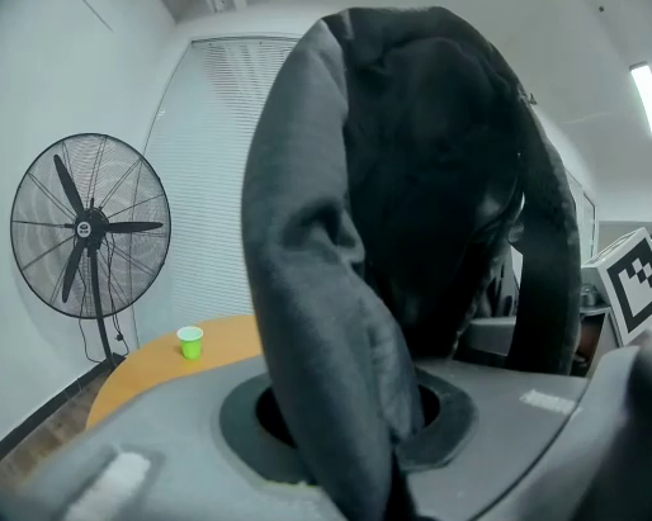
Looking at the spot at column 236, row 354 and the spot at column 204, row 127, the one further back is the spot at column 204, row 127.
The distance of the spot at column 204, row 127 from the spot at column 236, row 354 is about 1138 mm.
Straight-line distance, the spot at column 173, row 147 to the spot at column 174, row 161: 91 mm.
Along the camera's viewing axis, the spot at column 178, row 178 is 861 mm out.
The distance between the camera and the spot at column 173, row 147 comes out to 832 mm.
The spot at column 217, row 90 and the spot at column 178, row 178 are 565 mm apart.
